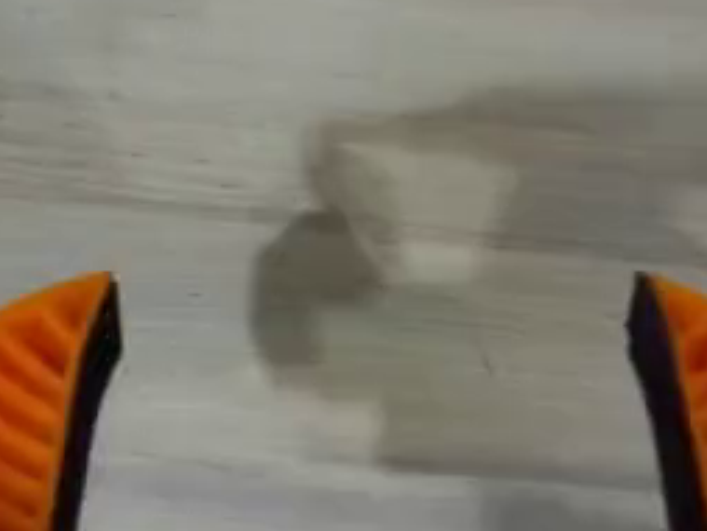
I'm checking: the point at (607,163) further than 20 cm from the camera? yes
Distance of the point at (501,484) from the lens, in cm? A rough figure will do. about 40 cm
Depth of the point at (191,208) from the viewer, in cm? A rough figure will do. about 40 cm
